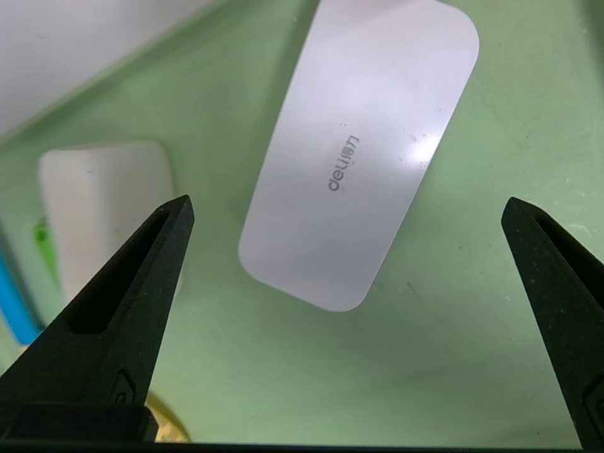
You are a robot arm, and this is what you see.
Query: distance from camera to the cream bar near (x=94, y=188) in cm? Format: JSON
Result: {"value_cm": 15.7}
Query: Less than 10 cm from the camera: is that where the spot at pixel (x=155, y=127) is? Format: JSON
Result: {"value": false}
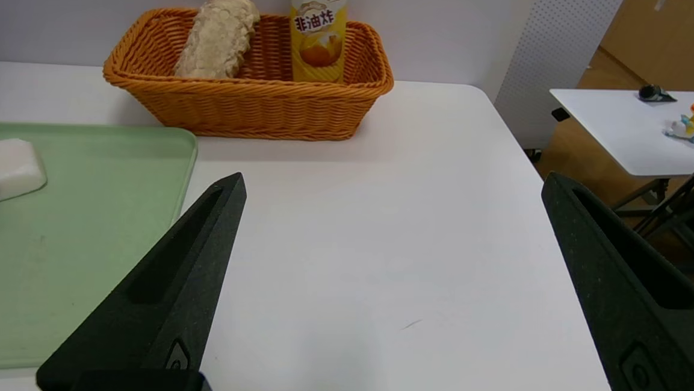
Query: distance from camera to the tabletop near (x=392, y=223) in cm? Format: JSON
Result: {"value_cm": 39.3}
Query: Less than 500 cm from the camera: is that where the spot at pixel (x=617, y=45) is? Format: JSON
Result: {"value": true}
